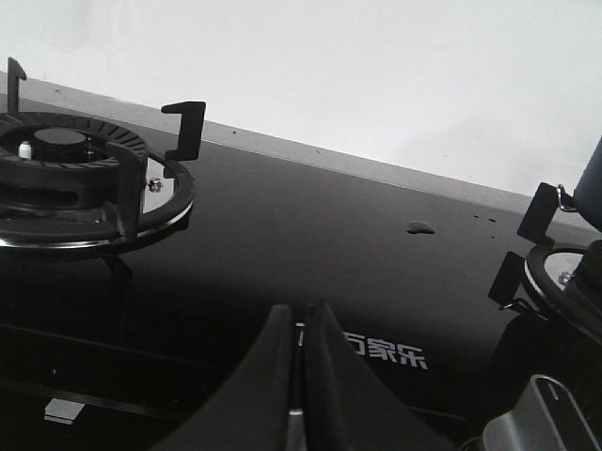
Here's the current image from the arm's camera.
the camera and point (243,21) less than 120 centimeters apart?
Yes.
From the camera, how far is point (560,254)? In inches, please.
15.3 inches.
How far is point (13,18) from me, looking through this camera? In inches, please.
20.1 inches.
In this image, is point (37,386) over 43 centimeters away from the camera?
No.
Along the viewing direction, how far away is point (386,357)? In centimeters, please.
23.2 centimeters.
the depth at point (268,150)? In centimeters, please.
50.0 centimeters.
